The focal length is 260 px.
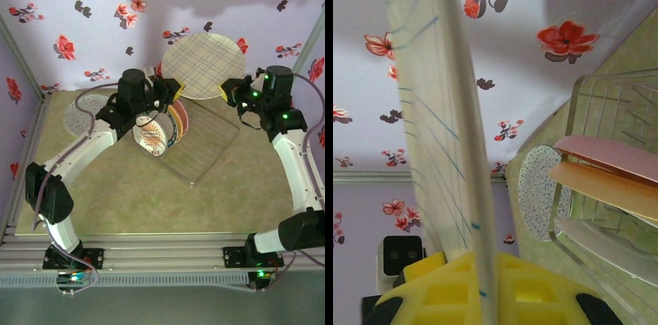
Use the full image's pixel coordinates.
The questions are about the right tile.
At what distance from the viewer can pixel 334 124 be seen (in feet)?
2.00

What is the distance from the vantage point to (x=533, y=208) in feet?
2.47

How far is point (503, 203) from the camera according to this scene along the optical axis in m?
0.99

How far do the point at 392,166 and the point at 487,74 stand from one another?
477 millimetres

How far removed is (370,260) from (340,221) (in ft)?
0.50

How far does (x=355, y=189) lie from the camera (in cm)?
82.8

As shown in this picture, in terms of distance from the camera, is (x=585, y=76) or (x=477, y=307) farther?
(x=585, y=76)

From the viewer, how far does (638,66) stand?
18.56 inches

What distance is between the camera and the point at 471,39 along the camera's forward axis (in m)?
0.45

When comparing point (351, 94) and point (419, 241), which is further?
point (351, 94)

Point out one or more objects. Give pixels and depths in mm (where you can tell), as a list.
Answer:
- orange-tan plate (618, 195): 284 mm
- pink plate (625, 163): 278 mm
- rack (574, 101)
- pale plate (618, 256): 321 mm

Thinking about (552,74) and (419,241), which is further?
(552,74)

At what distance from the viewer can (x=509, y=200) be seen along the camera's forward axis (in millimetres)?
925

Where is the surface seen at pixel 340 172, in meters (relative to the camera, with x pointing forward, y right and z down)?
(0.814, -0.493, 0.031)

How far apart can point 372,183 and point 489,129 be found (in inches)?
17.38

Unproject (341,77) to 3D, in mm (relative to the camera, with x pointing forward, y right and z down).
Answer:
(485, -293, -162)

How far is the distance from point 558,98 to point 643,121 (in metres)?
0.22

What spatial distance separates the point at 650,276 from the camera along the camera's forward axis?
1.015 ft
